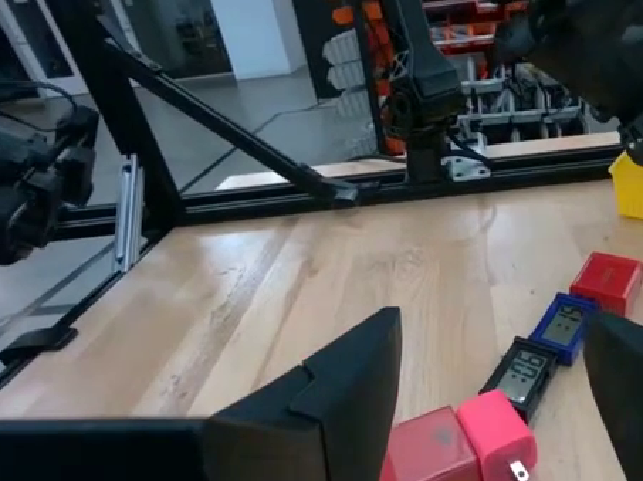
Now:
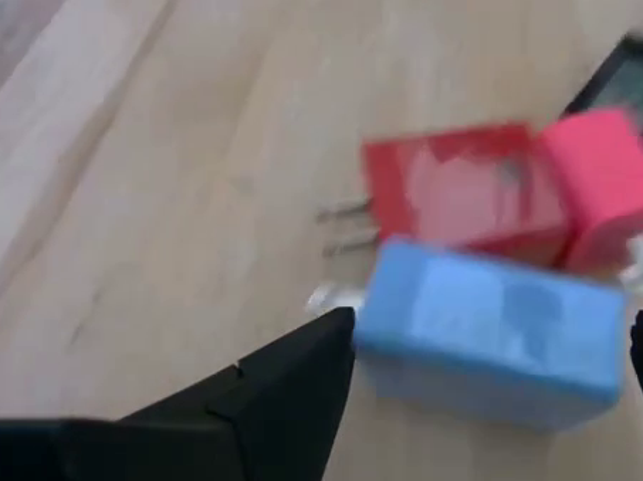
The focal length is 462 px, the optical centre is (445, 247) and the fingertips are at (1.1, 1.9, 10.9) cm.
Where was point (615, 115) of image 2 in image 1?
[496, 393]
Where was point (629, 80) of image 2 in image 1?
[519, 363]
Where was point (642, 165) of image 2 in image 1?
[509, 420]
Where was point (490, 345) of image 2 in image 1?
out of view
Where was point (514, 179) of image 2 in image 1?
[445, 440]
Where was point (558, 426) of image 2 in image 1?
out of view
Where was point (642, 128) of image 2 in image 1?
[527, 393]
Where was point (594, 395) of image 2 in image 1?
out of view
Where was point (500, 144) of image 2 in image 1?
[437, 420]
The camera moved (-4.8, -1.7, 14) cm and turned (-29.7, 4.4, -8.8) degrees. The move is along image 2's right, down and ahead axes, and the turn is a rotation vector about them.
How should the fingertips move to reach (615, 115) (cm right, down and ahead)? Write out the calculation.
In image 1: (496, 393)
Lens distortion: small
Corrected for the turn = (496, 393) rotated by (29.7, -4.4, 8.8) degrees = (455, 151)
Disparity in x = 455 − 615 = -160 px
Pixels from centre = 455 − 445 = 10 px
Depth = (focal length × move right − pixels from centre × move ahead) / disparity = (462 × (-4.8) − 10 × 14) / (-160) = (-2217.6 − 140) / (-160) = -2357.6 / (-160) = 14.7 cm
Right of the camera = (x − centre x) × depth / focal length = (615 − 445) × 14.7 / 462 = 5.4 cm
Down from the camera = (y − centre y) × depth / focal length = (115 − 247) × 14.7 / 462 = -4.2 cm
Offset = (right, down, depth) − fingertips = (5.4, -4.2, 14.7) − (1.1, 1.9, 10.9) = (4.3, -6.1, 3.8) cm
If I closed now, would that point be between the fingertips? no
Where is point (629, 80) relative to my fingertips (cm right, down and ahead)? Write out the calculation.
In image 1: (519, 363)
Lens distortion: small
Corrected for the turn = (519, 363) rotated by (29.7, -4.4, 8.8) degrees = (483, 126)
Disparity in x = 483 − 629 = -146 px
Pixels from centre = 483 − 445 = 38 px
Depth = (focal length × move right − pixels from centre × move ahead) / disparity = (462 × (-4.8) − 38 × 14) / (-146) = (-2217.6 − 532) / (-146) = -2749.6 / (-146) = 18.8 cm
Right of the camera ≈ 7.6 cm
Down from the camera ≈ -6.9 cm
Offset = (right, down, depth) − fingertips = (7.6, -6.9, 18.8) − (1.1, 1.9, 10.9) = (6.5, -8.8, 7.9) cm
If I closed now, would that point be between the fingertips? no
